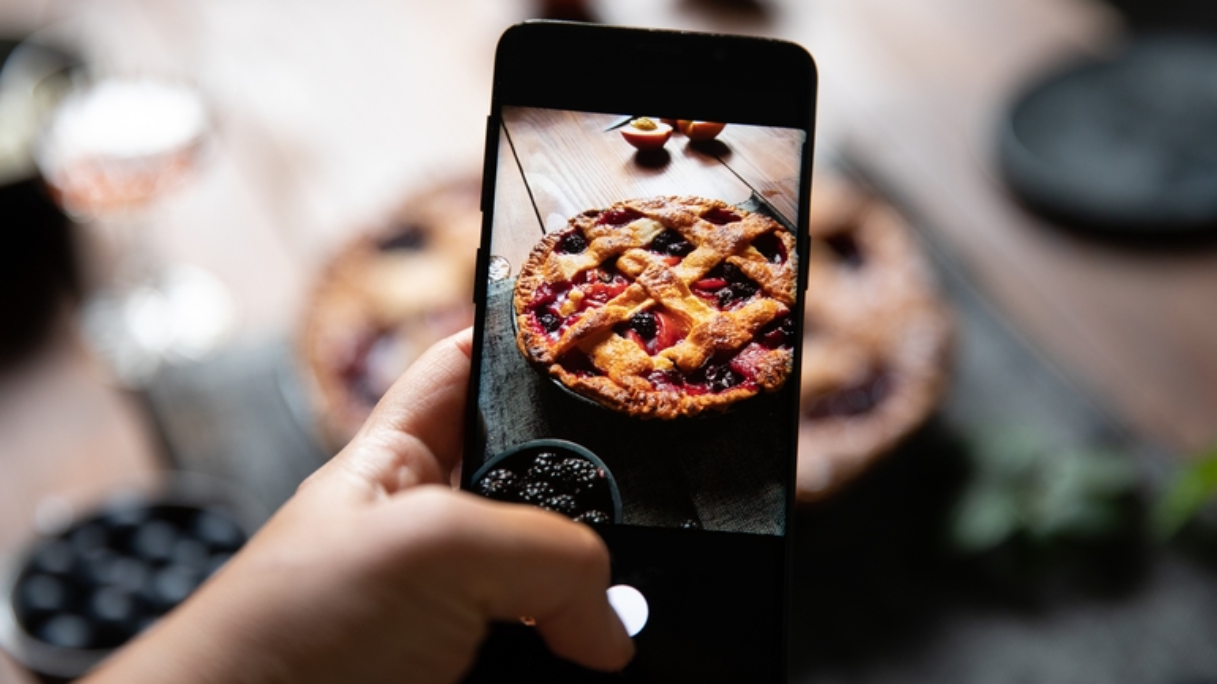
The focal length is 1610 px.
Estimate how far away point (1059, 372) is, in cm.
65.2
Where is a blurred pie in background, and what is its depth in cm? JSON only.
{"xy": [865, 338], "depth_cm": 62.5}
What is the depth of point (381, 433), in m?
0.36
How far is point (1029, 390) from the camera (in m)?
0.65
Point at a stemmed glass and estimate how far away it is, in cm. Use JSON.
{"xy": [119, 204], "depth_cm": 66.5}
